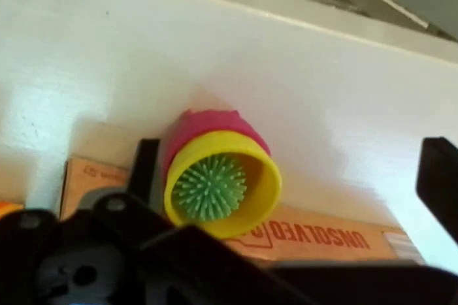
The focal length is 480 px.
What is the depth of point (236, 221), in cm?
26.9
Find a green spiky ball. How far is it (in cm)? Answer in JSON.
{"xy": [210, 187], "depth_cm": 25.8}
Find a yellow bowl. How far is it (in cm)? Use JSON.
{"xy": [230, 143], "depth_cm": 23.1}
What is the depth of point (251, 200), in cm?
26.8
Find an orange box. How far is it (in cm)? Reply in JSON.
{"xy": [302, 234], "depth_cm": 29.6}
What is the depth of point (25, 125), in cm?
26.3
